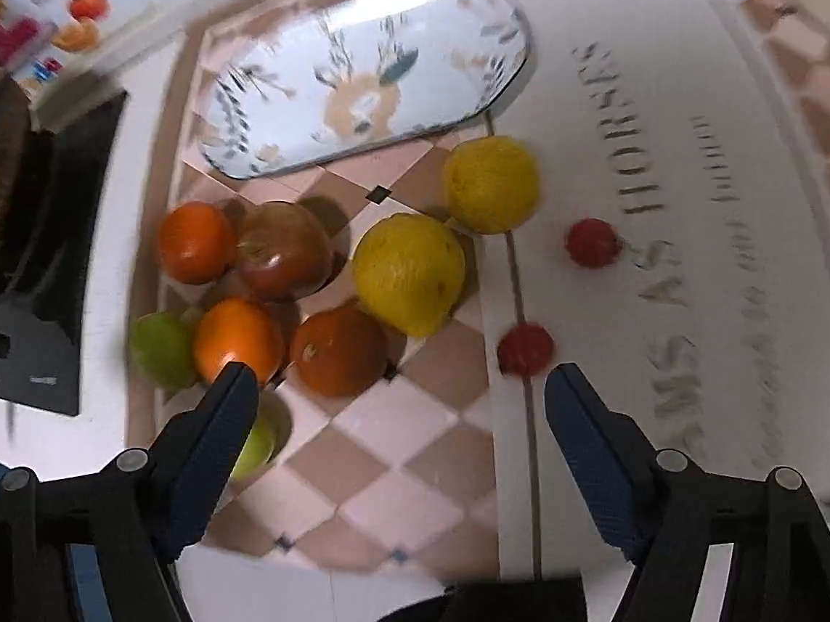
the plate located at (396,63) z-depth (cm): 32.6
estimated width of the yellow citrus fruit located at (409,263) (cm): 6.1
